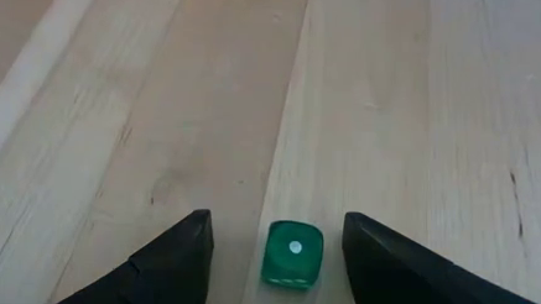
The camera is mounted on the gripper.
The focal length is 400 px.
From the point at (282, 62) to the tiny green die at (291, 256) it is 6.4 cm.
Comparing the tiny green die at (291, 256) with the point at (282, 62), the object at greater depth is the point at (282, 62).
The point at (274, 93) and the point at (35, 246) are 8.1 cm apart.
The distance between the camera and the point at (229, 114) comes out to 12.2 cm.
Looking through the camera, the point at (307, 244) is about 10.3 cm away.
In camera coordinates, the point at (461, 136) has a depth of 12.9 cm.
